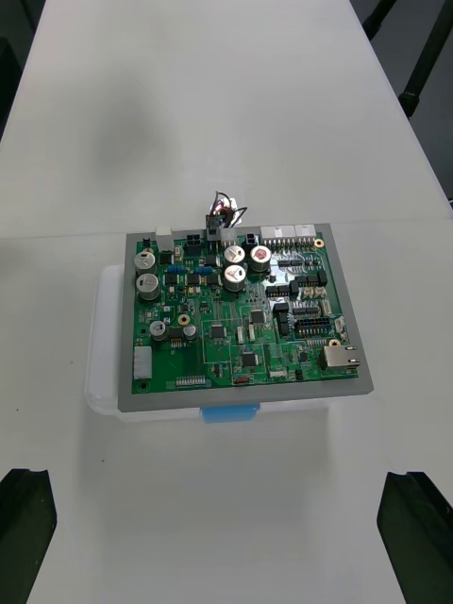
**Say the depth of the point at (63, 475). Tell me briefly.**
Somewhere near 37.1 centimeters.

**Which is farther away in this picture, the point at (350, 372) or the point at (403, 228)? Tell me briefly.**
The point at (403, 228), by depth.

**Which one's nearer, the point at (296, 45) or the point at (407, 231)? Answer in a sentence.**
The point at (407, 231) is nearer the lens.

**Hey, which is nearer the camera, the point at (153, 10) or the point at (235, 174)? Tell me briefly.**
The point at (235, 174), I think.

